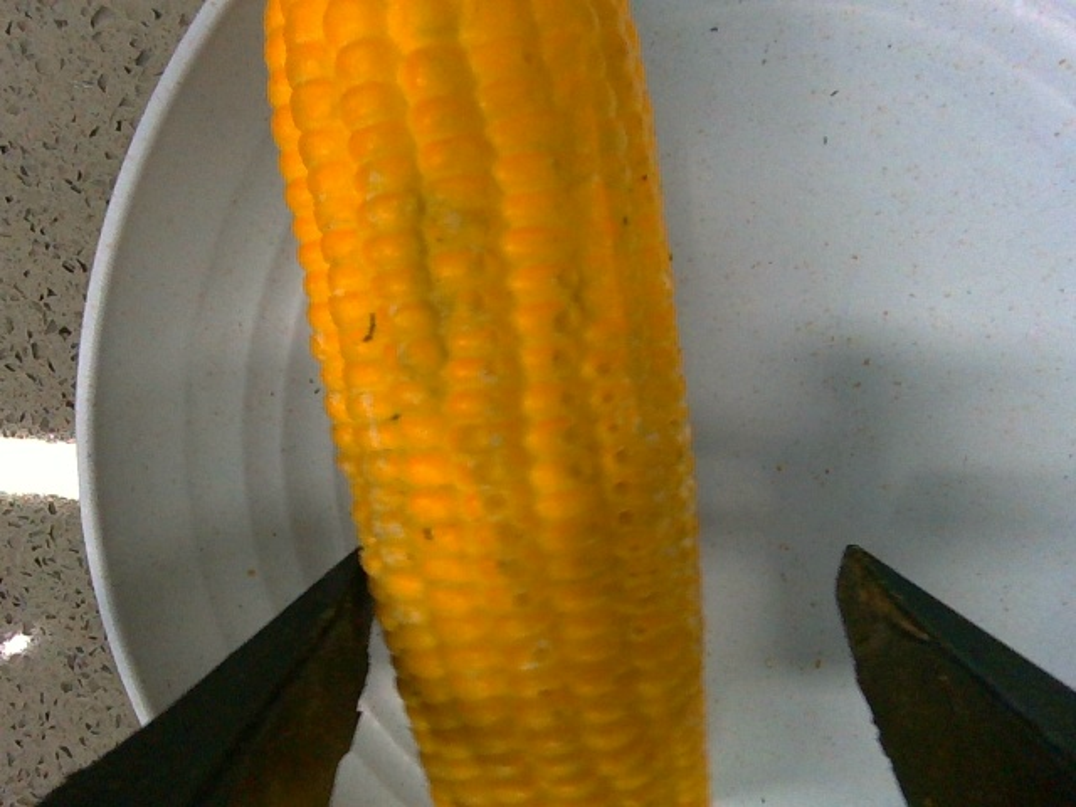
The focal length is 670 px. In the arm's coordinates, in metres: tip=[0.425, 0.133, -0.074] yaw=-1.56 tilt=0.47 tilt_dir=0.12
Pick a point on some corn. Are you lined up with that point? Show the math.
Corn: pixel (468, 163)
Going straight down, the gripper lands at: (591, 561)
Offset right in the picture ≈ -0.014 m
Offset up in the picture ≈ 0.050 m
Picture right, in the arm's axes = (cos(yaw), sin(yaw)) = (cos(-1.56), sin(-1.56)) = (0.011, -1.000)
Picture up, in the arm's axes = (-sin(yaw), cos(yaw)) = (1.000, 0.011)
Move = offset right * picture right + offset up * picture up = -0.014 * (0.011, -1.000) + 0.050 * (1.000, 0.011) = (0.050, 0.015) m
Target = tip + move = (0.425, 0.133) + (0.050, 0.015) = (0.475, 0.148) m
Length of the move = sqrt(0.050^2 + 0.015^2) = 0.052 m
Lined up (within 0.02 m)? 0.052 >= 0.02, so no
